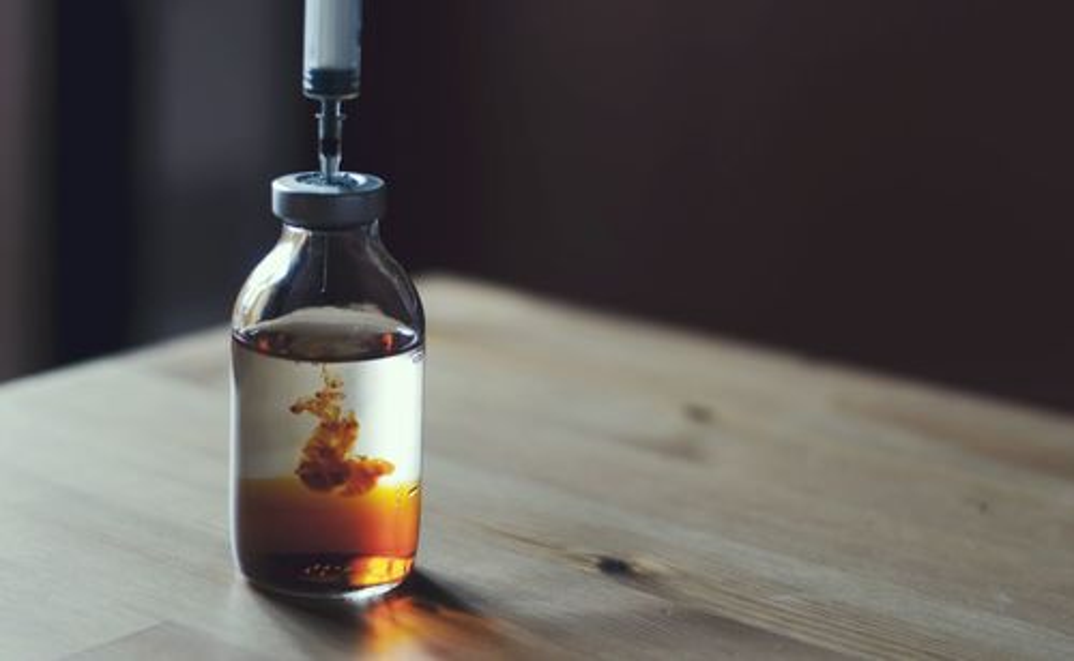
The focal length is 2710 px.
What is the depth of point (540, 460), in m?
0.80
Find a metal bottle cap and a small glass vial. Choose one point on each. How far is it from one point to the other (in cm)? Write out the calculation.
Metal bottle cap: at (329, 200), depth ≈ 65.9 cm
Small glass vial: at (329, 398), depth ≈ 66.7 cm
Gap across the image ≈ 4.8 cm
Depth gap = 66.7 - 65.9 = 0.8 cm
Distance = sqrt(gap across the image^2 + depth gap^2) = sqrt(4.8^2 + 0.8^2) = 4.9 cm
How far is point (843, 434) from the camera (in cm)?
84.0
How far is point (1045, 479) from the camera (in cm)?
80.6
